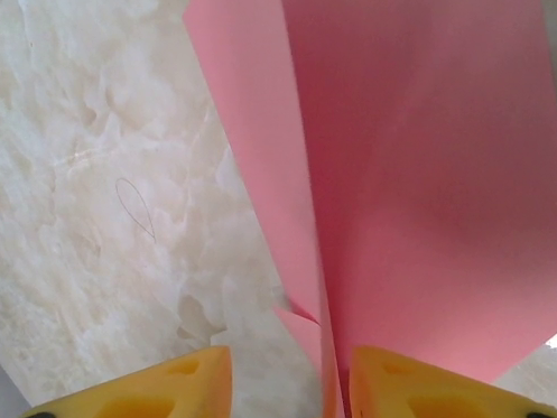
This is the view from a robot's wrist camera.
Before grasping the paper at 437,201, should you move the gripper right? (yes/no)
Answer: Yes.
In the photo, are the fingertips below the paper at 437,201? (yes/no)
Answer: Yes.
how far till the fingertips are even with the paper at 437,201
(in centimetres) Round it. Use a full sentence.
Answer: Depth-wise, along the approach, the paper at 437,201 lies in front of the fingers by 3 centimeters.
